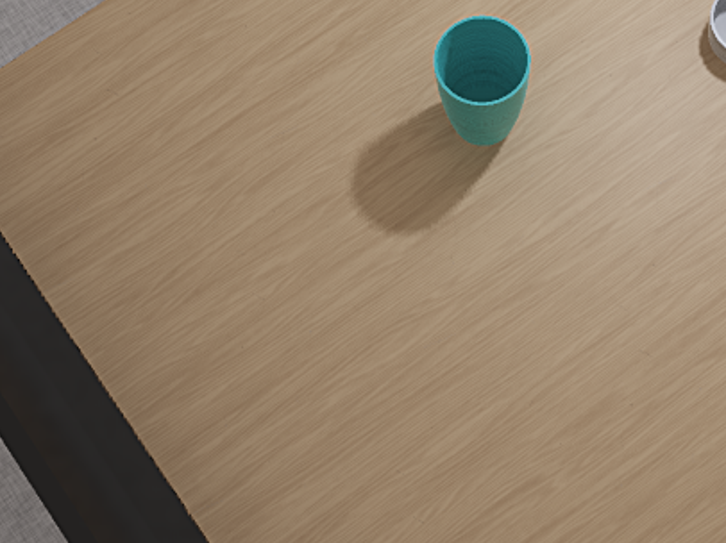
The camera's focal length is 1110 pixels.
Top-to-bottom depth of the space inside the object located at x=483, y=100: 12 cm
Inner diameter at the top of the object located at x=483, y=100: 8 cm
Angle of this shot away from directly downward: 17 deg
